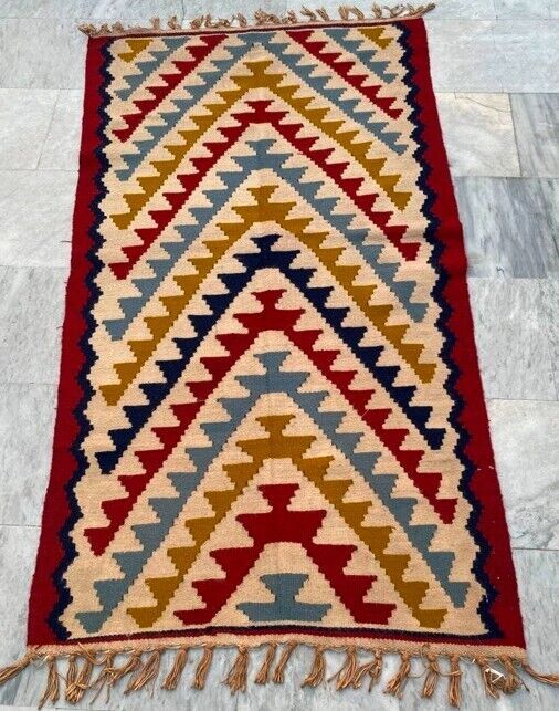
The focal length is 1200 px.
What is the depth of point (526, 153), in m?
2.768
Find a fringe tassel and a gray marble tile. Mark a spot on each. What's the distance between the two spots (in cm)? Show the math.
Fringe tassel: at (239, 671), depth ≈ 224.7 cm
Gray marble tile: at (512, 338), depth ≈ 253.1 cm
Offset across the image ≈ 84.6 cm
Depth offset = 253.1 - 224.7 = 28.4 cm
Distance = √(offset across the image² + depth offset²) = √(84.6² + 28.4²) = 89.2 cm
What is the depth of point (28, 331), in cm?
256.9
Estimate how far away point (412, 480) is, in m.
2.396
